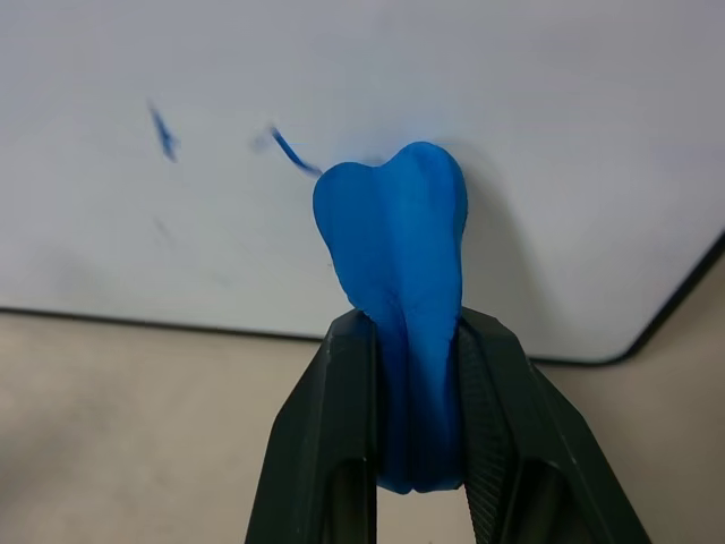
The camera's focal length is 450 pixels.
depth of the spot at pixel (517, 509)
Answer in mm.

62 mm

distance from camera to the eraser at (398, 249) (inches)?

3.4 in

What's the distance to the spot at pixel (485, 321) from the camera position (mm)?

83 mm

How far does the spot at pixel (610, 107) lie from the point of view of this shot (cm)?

8.0 cm

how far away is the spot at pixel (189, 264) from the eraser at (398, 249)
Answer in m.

0.073 m

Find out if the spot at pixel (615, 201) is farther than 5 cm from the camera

yes

